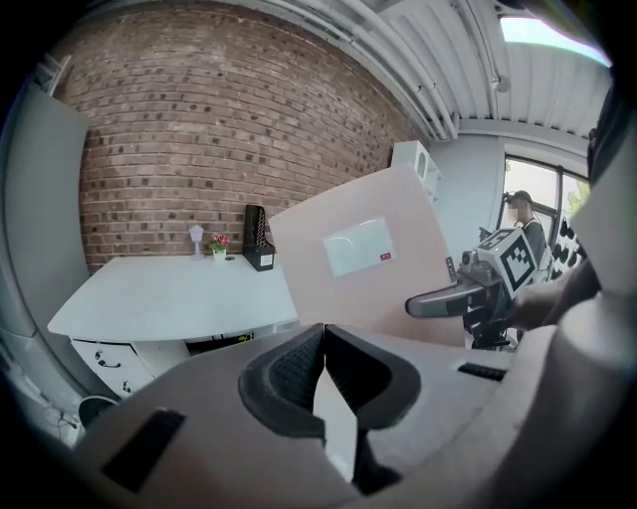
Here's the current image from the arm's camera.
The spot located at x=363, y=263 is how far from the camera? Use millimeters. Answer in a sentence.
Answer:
The camera is 193 millimetres from the spot located at x=363, y=263.
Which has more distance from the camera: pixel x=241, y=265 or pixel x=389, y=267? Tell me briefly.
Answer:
pixel x=241, y=265
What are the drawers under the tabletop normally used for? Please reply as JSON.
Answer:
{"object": "drawers", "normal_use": "storing small items"}
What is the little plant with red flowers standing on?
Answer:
The white desk.
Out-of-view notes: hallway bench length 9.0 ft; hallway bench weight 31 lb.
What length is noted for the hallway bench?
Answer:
9.0 ft
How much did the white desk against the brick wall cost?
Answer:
The photo can't tell me what the desk cost.
